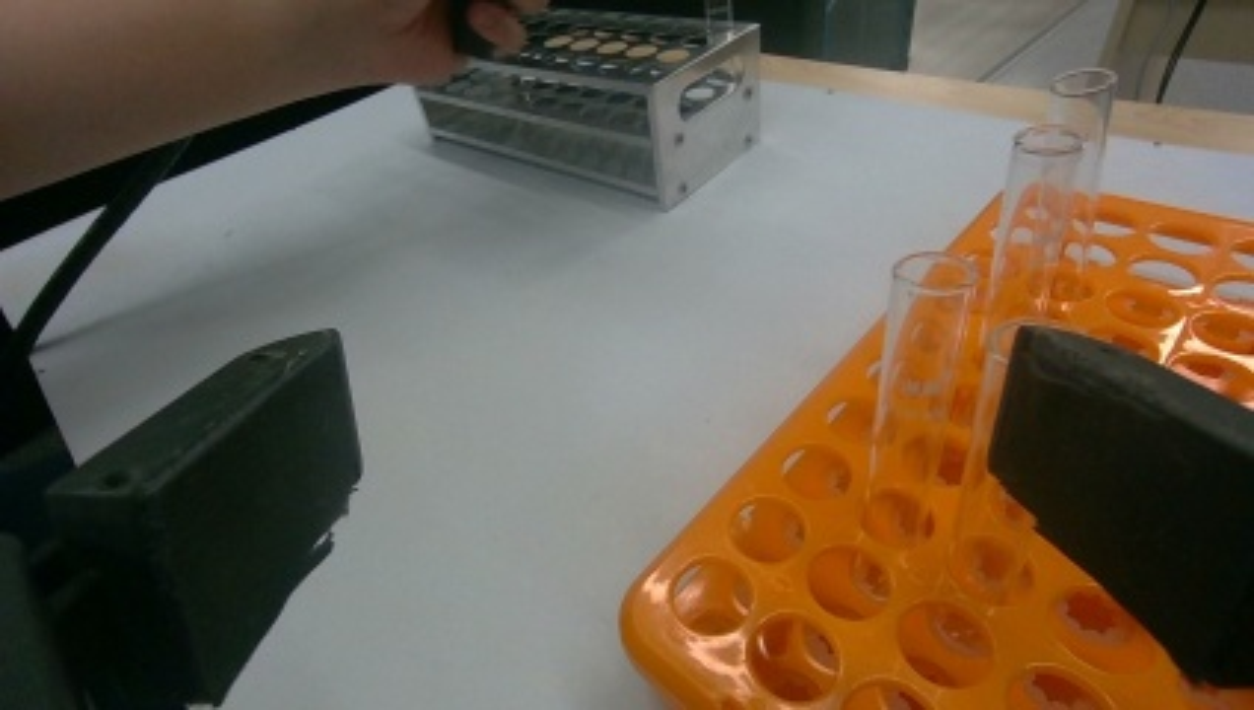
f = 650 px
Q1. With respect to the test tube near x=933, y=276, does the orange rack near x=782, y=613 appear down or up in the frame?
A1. down

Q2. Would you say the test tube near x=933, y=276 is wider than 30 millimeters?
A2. no

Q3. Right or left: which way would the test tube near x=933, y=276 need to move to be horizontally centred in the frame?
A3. left

